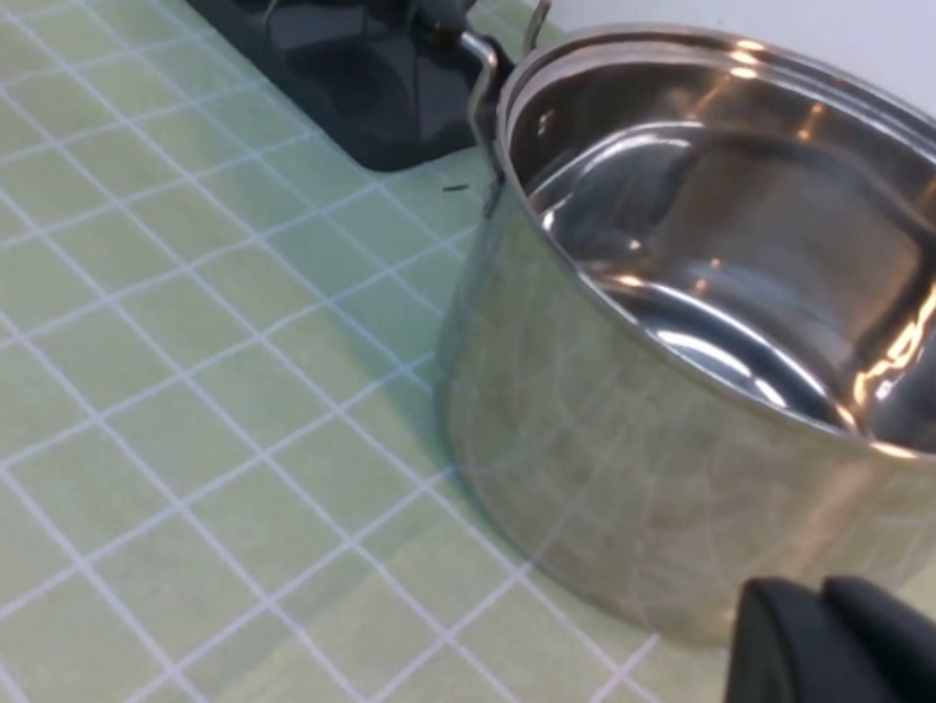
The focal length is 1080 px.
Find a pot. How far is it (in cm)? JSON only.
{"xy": [698, 379], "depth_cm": 30.8}
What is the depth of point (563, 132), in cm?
43.0
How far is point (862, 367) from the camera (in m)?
0.476
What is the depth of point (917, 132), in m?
0.442
